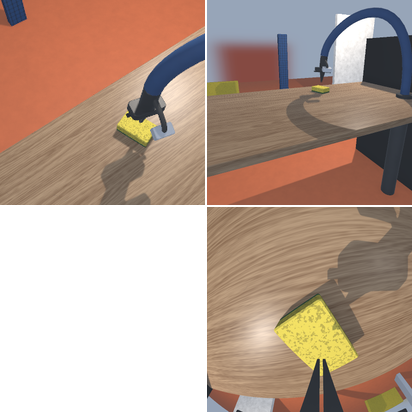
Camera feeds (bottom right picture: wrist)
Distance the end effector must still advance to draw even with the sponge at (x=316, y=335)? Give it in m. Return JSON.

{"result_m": 0.030}

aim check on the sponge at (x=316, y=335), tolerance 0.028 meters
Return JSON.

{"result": true}

